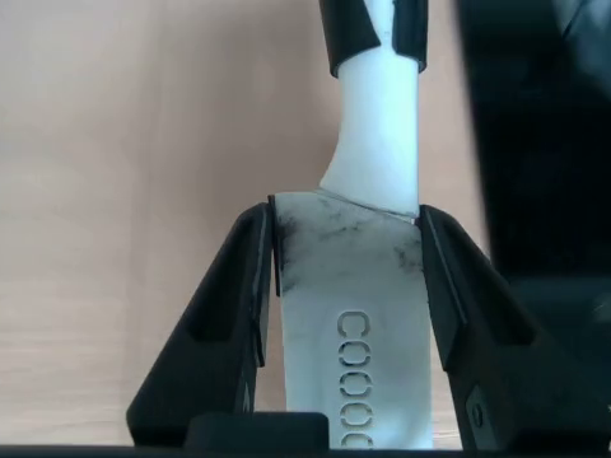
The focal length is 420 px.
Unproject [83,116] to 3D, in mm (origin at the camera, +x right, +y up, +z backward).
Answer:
(-151, 77, -285)

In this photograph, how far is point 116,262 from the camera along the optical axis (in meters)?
0.26

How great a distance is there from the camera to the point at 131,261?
0.842 ft

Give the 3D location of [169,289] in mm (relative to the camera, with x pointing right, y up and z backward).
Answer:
(-81, -36, -251)

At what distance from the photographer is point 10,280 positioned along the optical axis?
9.97 inches

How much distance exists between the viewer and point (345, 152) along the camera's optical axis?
129 millimetres

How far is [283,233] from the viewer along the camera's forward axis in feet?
0.42

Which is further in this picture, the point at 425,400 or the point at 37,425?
the point at 37,425

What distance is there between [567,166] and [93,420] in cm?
32.9

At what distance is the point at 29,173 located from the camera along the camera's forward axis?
27.4cm

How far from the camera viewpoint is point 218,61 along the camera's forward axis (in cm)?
30.2

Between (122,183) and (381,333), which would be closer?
(381,333)

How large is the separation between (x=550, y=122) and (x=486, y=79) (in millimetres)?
53

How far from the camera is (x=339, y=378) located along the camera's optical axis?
0.13 meters

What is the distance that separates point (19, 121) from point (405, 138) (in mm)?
278

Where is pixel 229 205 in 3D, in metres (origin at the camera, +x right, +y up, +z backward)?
(-0.048, 0.015, -0.268)

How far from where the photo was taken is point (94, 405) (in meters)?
0.23

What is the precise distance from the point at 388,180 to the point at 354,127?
0.02 m

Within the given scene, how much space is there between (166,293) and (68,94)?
0.16 m

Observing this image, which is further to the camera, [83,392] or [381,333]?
[83,392]

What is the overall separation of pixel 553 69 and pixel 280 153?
0.20m
